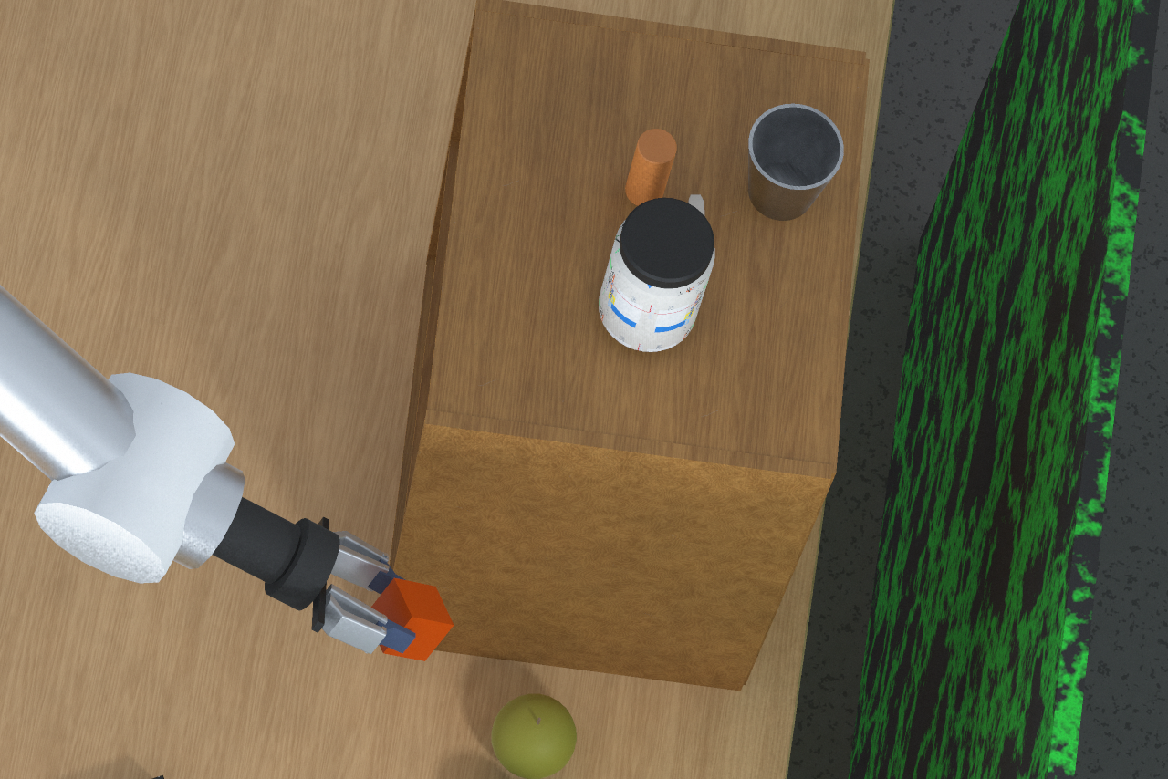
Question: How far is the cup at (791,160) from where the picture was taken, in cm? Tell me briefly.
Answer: Approximately 353 centimetres.

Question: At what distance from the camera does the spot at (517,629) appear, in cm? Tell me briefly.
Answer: I'd say 378 centimetres.

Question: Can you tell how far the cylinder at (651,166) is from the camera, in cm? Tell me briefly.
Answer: I'd say 344 centimetres.

